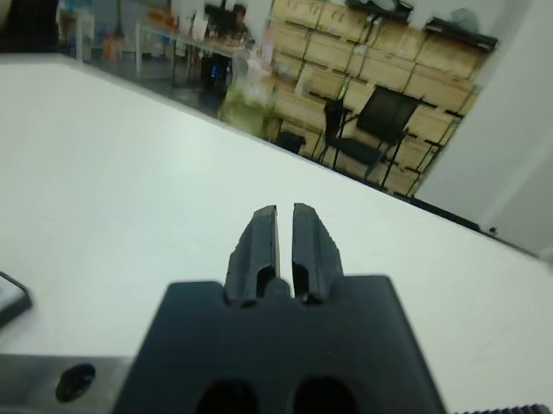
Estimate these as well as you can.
Looking through the camera, point x=469, y=199 is about 219 cm away.
The estimated depth of point x=505, y=29 from the camera is 176 cm.
The range from the camera to point x=250, y=65 is 217 cm.
Between point x=165, y=272 and point x=301, y=57, the one that comes first in depth is point x=165, y=272.
Of point x=242, y=84 and point x=170, y=179, the one in front from the camera's view is point x=170, y=179.
